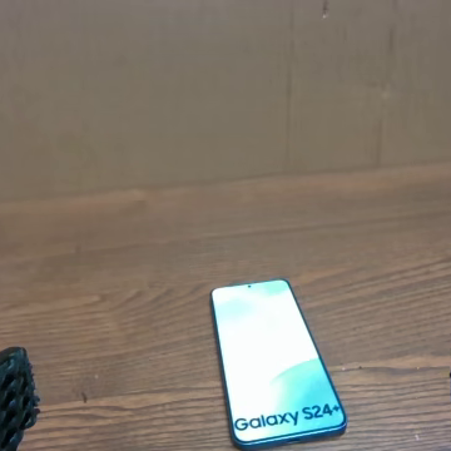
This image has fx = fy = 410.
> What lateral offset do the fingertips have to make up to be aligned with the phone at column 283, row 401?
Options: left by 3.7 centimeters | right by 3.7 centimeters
right by 3.7 centimeters
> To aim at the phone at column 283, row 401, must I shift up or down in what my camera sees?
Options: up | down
down
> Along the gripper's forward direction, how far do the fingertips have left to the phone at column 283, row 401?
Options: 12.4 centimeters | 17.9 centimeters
12.4 centimeters
